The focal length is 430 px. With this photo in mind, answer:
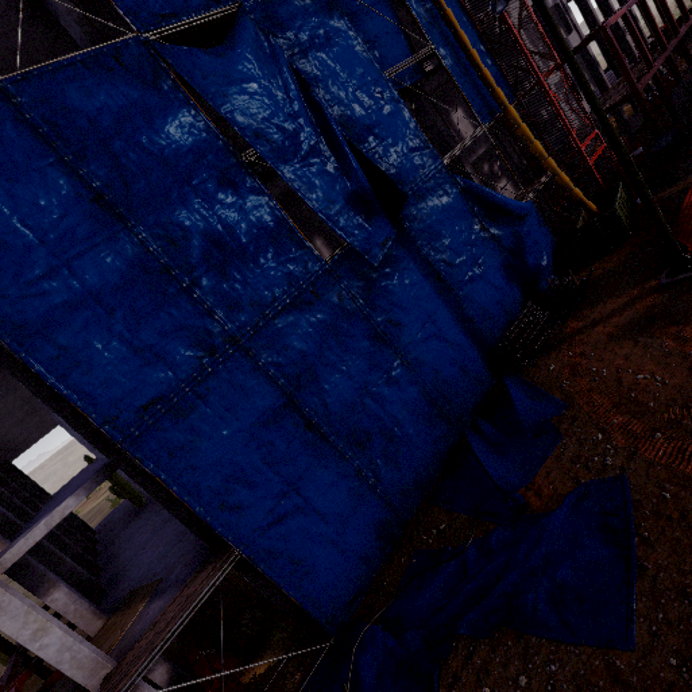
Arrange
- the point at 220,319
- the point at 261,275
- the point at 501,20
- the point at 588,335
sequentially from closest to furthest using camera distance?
the point at 220,319 < the point at 261,275 < the point at 588,335 < the point at 501,20

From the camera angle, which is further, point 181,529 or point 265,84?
point 181,529

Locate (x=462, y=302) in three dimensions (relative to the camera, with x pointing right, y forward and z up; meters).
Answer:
(4.69, 17.26, 1.68)

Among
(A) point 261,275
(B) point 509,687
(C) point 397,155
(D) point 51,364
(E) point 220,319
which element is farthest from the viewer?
(C) point 397,155

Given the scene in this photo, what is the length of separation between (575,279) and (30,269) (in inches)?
778

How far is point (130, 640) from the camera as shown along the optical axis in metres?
11.8

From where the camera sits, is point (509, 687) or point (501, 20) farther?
point (501, 20)

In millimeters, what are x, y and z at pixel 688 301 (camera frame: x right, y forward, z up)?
(10844, 13206, 1380)

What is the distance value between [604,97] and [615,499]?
32040mm

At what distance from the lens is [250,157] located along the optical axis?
46.9 feet

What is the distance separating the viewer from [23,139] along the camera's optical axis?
35.7 ft

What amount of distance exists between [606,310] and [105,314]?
54.4 ft

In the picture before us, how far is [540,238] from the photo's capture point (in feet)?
68.5

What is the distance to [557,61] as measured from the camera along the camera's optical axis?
75.9 ft

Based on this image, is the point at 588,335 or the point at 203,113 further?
the point at 588,335

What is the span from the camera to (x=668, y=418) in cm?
1016

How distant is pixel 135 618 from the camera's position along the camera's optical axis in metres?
12.8

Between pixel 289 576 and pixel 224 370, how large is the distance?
5931 mm

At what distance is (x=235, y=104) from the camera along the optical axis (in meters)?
13.7

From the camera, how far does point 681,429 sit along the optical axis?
31.7 ft

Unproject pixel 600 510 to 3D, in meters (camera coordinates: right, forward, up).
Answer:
(5.80, 9.30, -3.76)

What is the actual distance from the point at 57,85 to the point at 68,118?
0.84 meters

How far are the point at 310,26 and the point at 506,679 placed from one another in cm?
2021
